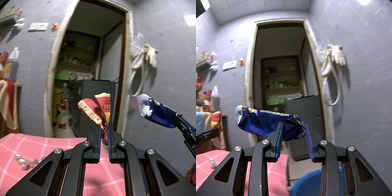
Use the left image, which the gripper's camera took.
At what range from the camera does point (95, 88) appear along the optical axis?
3.791ft

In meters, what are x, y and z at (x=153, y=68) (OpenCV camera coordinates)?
(0.514, -0.277, 0.725)

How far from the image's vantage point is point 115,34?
1.436 metres

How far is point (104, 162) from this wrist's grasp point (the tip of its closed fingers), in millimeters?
206

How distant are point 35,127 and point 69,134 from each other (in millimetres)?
860

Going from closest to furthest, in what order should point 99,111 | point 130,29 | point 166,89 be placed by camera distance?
point 99,111 < point 166,89 < point 130,29

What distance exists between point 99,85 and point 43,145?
979 millimetres

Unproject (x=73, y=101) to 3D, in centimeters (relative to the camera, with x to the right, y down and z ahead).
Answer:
(-38.7, 5.0, 143.7)

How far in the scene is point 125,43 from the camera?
0.896m

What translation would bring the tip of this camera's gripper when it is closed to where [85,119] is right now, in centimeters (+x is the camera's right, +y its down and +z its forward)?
(-16.1, 22.3, 100.9)

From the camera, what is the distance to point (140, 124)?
32.73 inches

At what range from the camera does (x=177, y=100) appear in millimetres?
504

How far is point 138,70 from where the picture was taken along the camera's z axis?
84.2 centimetres

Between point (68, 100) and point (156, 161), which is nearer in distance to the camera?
point (156, 161)

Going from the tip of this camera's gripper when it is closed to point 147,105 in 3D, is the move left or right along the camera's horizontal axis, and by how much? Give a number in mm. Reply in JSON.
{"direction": "right", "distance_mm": 76}

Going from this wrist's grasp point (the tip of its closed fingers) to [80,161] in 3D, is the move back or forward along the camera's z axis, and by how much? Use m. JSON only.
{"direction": "back", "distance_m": 0.074}

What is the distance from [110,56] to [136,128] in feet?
4.196

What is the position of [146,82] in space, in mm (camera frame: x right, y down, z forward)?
(466, -160, 809)

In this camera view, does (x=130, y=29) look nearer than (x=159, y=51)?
No

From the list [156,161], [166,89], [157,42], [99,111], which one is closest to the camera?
[156,161]

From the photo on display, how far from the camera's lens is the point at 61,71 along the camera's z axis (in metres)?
1.772

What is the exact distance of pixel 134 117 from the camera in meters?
0.920

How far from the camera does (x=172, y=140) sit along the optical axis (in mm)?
483

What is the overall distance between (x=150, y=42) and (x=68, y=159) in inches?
42.47

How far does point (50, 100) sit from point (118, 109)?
676 millimetres

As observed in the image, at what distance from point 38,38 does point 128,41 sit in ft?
2.993

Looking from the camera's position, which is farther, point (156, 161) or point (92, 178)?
point (92, 178)
